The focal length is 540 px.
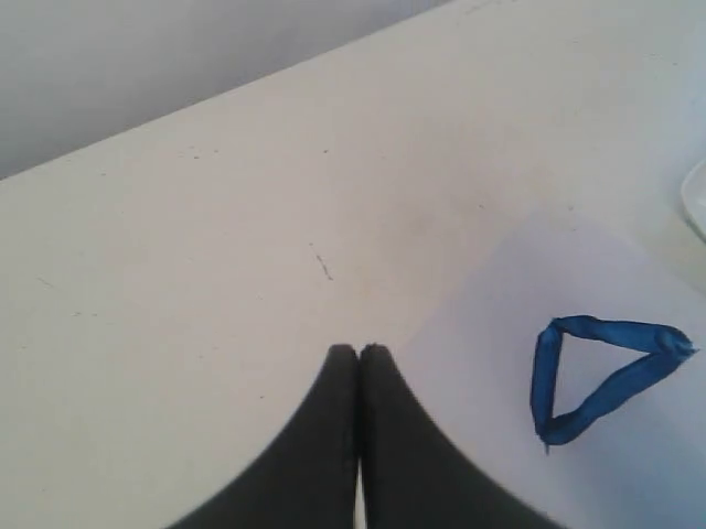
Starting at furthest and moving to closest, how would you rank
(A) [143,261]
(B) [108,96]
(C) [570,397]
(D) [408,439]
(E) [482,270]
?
1. (B) [108,96]
2. (A) [143,261]
3. (E) [482,270]
4. (C) [570,397]
5. (D) [408,439]

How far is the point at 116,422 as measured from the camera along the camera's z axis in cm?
42.8

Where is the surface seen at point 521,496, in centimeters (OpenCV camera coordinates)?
(10.9, 16.5, 35.1)

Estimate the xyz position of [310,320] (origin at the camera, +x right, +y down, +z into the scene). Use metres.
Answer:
(-0.034, 0.067, 0.453)

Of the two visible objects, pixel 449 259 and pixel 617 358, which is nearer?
pixel 617 358

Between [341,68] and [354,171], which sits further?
[341,68]

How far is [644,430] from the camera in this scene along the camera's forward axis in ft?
1.177

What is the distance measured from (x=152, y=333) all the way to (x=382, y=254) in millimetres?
210

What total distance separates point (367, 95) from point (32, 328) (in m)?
0.410

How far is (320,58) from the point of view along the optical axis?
2.204 ft

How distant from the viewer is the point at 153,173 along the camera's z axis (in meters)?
0.593

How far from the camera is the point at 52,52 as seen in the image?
0.570m

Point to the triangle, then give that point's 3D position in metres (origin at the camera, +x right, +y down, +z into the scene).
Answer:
(601,374), at (0.175, 0.094, 0.383)

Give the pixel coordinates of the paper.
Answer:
(618, 475)

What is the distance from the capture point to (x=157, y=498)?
15.30 inches

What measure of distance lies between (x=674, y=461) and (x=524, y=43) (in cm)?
45.8

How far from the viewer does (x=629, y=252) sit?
43.9cm

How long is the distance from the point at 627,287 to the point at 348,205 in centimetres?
24.7

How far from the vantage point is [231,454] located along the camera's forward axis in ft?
1.306
